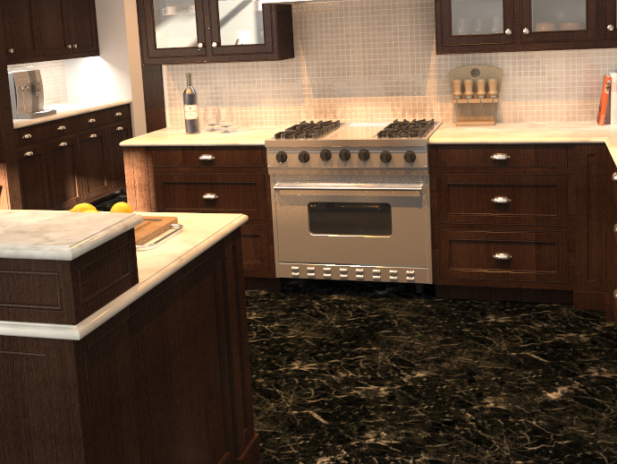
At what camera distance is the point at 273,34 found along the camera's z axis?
4.60 m

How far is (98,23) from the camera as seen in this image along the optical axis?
7391mm

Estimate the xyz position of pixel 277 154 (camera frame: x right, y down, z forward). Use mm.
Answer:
(-171, -429, 4363)

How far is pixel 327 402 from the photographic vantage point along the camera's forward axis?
337 cm

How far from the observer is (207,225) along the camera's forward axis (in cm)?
263

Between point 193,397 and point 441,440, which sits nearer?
point 193,397

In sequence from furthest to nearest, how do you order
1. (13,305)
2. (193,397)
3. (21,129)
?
(21,129), (193,397), (13,305)

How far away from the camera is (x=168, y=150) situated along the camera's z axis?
465 cm

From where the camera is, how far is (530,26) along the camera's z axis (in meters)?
4.18

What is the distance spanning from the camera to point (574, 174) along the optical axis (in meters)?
4.03

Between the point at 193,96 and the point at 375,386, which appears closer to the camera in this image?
the point at 375,386

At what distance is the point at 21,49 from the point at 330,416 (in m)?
4.53

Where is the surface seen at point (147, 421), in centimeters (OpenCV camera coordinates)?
(-43, 50, 221)

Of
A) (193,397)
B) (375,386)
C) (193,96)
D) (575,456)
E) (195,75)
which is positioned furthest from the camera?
(195,75)

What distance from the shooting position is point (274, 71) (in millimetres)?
4965

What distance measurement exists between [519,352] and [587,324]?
498 millimetres

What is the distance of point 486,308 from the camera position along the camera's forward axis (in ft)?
14.0

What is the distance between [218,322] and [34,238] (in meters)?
0.92

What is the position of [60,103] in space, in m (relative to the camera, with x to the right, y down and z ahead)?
(-2.37, -1.22, 7.49)

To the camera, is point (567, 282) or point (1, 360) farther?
point (567, 282)

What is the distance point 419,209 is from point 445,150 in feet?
1.15

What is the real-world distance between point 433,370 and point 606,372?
742mm

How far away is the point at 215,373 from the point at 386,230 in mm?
1957
